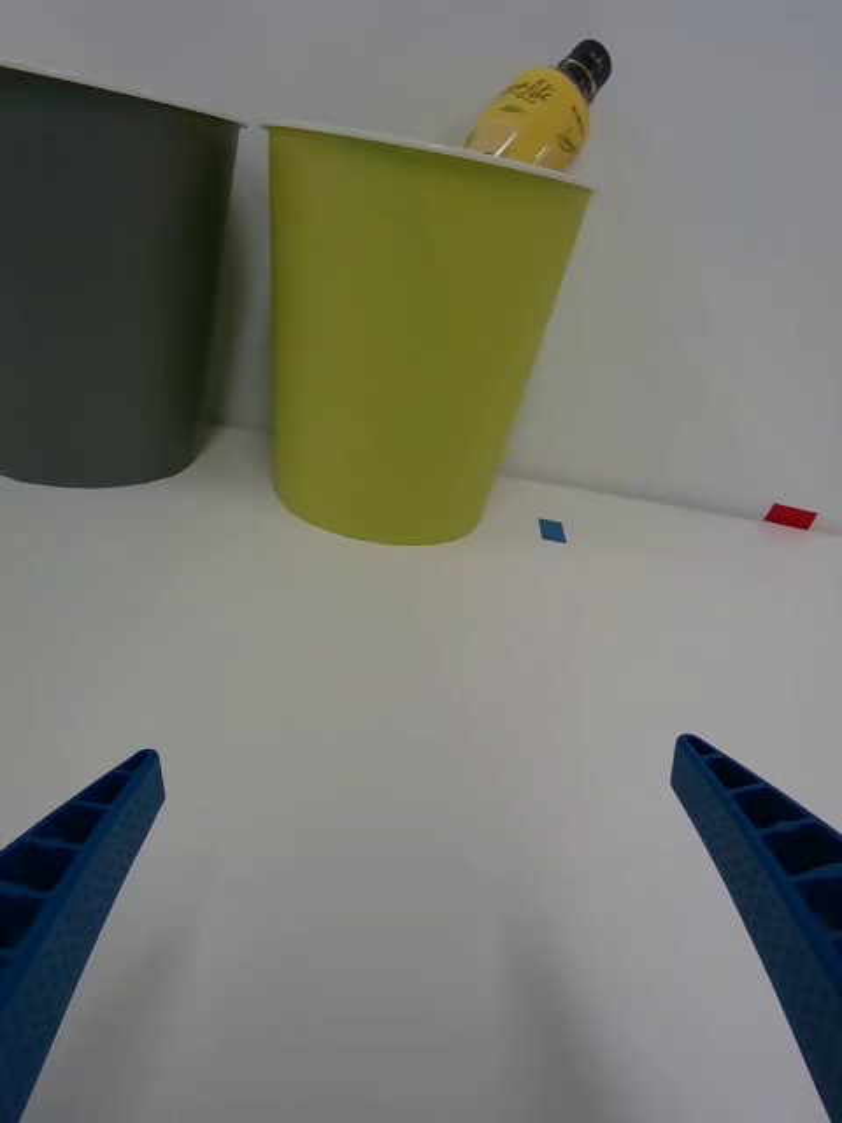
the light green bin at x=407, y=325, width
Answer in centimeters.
16.5
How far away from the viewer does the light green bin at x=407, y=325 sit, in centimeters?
38.2
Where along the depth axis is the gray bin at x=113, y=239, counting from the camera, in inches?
15.0
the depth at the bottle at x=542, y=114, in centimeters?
42.3
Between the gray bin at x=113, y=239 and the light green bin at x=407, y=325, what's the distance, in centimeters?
17.2
